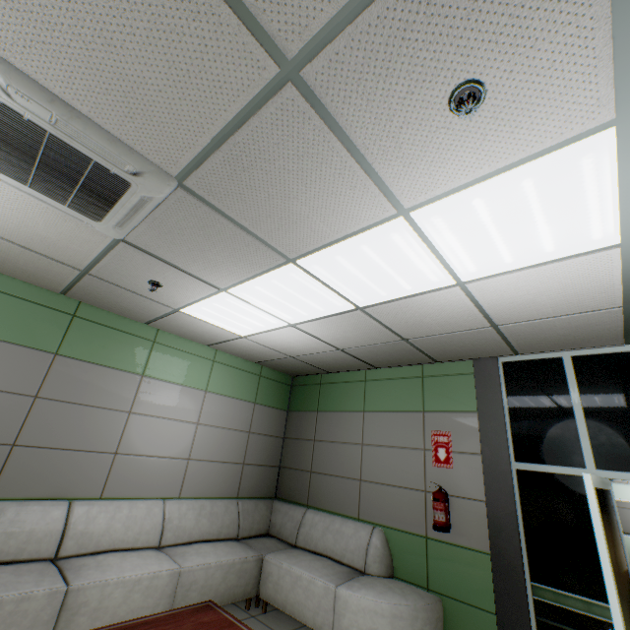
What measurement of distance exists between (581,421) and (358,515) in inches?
120

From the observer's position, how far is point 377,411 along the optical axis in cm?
494

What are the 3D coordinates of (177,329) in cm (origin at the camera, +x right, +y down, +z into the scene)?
(-198, 21, 454)

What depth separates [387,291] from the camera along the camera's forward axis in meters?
2.87

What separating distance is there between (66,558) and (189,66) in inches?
178

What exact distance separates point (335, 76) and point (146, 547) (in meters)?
4.97

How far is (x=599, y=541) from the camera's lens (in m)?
2.32

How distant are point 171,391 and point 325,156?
163 inches

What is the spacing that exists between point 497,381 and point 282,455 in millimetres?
3929

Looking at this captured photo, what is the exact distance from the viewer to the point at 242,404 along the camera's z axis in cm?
547

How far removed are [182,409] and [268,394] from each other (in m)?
1.66

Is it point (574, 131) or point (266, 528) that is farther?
point (266, 528)

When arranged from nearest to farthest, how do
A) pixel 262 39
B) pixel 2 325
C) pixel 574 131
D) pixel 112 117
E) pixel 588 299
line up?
pixel 262 39
pixel 574 131
pixel 112 117
pixel 588 299
pixel 2 325

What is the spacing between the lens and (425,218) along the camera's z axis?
1.97 m

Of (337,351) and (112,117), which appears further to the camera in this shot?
(337,351)

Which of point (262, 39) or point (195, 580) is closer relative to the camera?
point (262, 39)

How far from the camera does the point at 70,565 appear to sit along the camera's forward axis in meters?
3.07

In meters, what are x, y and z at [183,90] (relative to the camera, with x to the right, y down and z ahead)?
(-0.59, -1.02, 1.42)

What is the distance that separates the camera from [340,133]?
154 cm

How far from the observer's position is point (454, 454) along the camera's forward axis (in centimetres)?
401

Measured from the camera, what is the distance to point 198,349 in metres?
5.05

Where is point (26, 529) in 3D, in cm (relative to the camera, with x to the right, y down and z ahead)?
(-283, 210, 309)

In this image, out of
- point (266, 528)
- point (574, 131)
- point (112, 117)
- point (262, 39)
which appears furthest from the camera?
point (266, 528)
